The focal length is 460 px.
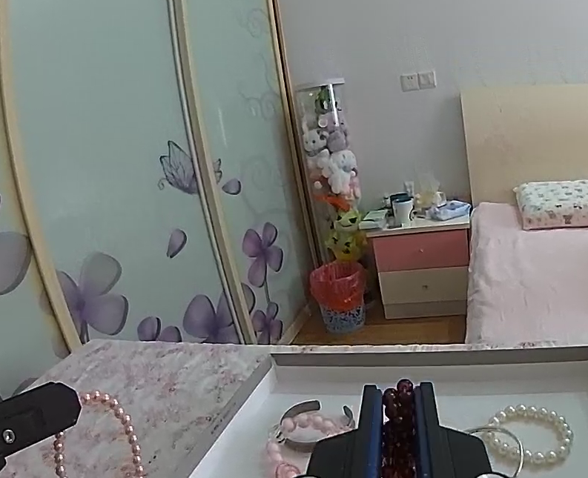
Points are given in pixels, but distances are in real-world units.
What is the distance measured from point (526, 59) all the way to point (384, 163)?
900 mm

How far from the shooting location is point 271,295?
81.78 inches

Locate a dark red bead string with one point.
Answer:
(400, 470)

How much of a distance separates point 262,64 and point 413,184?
0.987 metres

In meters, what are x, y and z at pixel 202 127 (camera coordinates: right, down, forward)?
(-0.354, -0.419, 1.673)

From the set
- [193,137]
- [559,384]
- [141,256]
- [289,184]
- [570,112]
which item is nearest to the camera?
[559,384]

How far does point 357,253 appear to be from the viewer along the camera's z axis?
2.260 meters

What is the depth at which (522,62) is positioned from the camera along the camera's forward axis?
1.898m

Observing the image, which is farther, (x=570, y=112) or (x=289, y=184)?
(x=289, y=184)

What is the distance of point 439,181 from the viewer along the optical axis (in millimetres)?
2222

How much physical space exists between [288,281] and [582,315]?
1.475 m

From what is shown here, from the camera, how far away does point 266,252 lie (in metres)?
2.079

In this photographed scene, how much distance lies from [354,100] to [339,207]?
0.565 metres

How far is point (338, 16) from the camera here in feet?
7.191

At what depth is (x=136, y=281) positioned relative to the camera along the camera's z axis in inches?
53.72

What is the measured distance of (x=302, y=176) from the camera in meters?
2.465

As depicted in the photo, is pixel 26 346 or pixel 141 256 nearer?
pixel 26 346

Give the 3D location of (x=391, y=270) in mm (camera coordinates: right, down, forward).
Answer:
(448, 147, 2085)
